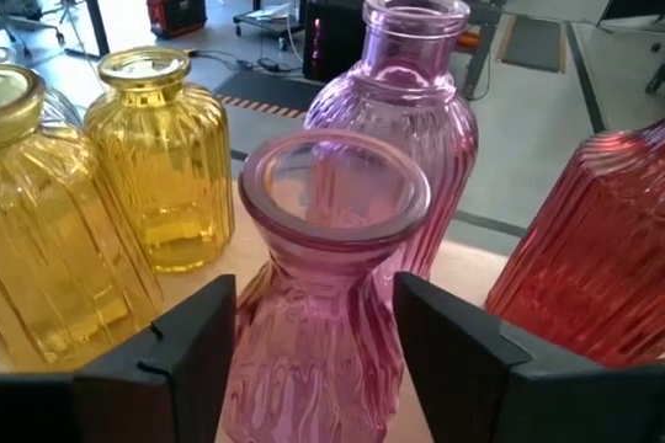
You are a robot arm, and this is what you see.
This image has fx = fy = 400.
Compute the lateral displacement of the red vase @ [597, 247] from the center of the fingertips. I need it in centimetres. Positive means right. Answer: 9.2
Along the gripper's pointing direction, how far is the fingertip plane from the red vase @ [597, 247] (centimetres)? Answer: 2.1
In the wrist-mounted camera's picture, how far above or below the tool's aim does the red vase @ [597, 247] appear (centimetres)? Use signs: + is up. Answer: 0.3
